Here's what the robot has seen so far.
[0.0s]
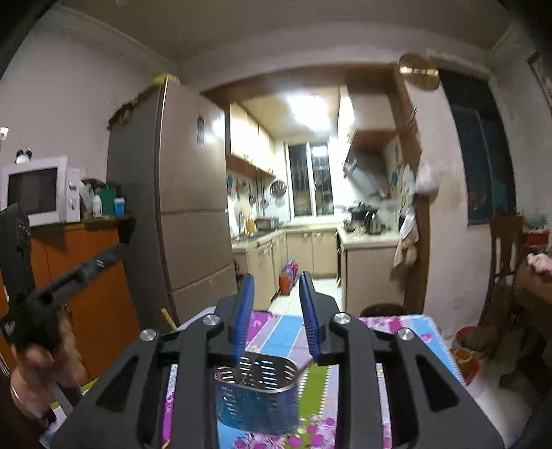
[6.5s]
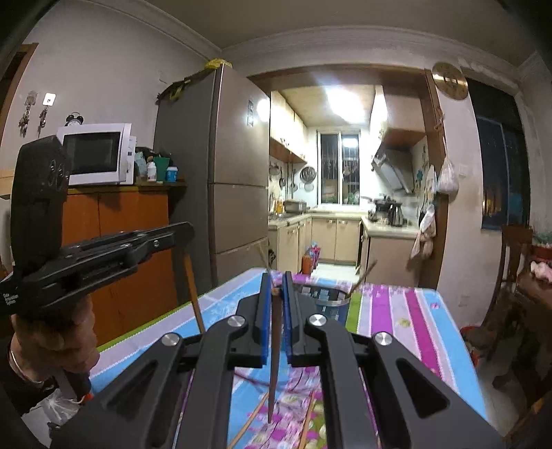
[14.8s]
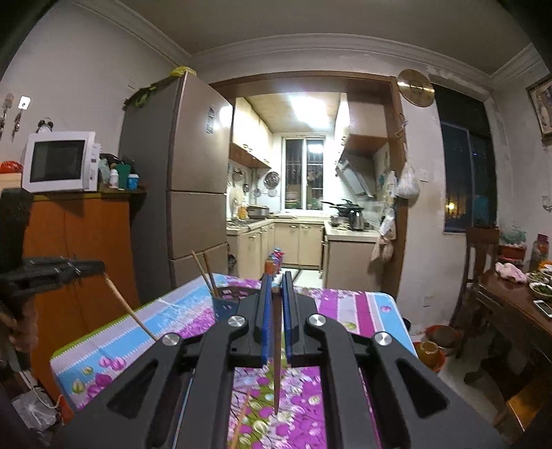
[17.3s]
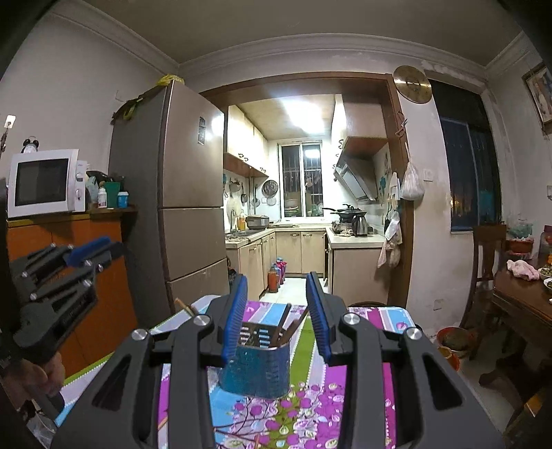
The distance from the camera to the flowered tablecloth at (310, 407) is 28 centimeters.
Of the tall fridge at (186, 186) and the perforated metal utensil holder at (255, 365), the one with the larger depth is the tall fridge.
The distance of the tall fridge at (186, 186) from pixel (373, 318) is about 104 centimeters.
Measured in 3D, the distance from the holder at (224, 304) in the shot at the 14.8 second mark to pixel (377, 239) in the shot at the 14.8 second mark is 149 centimeters.
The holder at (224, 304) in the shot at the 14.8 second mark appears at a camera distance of 39 centimeters.
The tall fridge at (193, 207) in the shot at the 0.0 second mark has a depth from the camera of 102 centimeters.
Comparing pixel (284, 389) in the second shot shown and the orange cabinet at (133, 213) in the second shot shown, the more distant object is the orange cabinet at (133, 213) in the second shot shown.
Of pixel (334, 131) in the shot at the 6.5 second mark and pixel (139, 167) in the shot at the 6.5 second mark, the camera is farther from pixel (334, 131) in the shot at the 6.5 second mark.
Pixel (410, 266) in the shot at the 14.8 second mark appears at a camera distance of 136 centimeters.
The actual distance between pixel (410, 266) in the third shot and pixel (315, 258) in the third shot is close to 193 centimeters.
